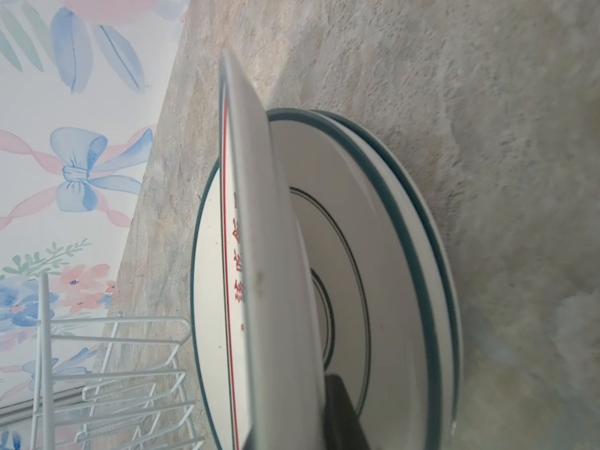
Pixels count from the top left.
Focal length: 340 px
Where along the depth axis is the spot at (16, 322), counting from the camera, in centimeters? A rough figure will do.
64

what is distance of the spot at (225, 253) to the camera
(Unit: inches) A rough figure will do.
8

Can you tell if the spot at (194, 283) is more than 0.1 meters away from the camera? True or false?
True

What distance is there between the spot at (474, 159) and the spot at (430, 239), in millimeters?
37

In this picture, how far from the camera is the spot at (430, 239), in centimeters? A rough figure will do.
10

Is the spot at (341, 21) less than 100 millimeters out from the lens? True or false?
False

